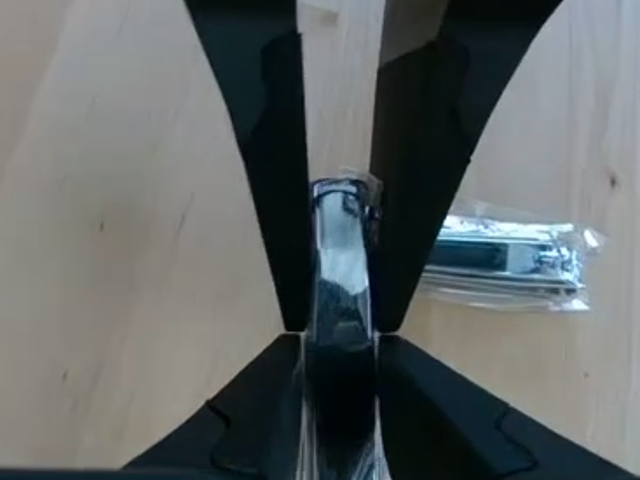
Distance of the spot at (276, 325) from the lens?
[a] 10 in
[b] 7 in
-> [b]
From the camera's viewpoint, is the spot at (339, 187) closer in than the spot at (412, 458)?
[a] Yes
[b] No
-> [b]
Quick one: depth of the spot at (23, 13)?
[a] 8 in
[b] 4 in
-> [a]
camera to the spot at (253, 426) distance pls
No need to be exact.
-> 3 in
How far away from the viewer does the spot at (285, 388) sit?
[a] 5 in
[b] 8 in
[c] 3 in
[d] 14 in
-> [c]
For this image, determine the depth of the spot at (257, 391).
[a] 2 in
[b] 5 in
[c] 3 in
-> [c]
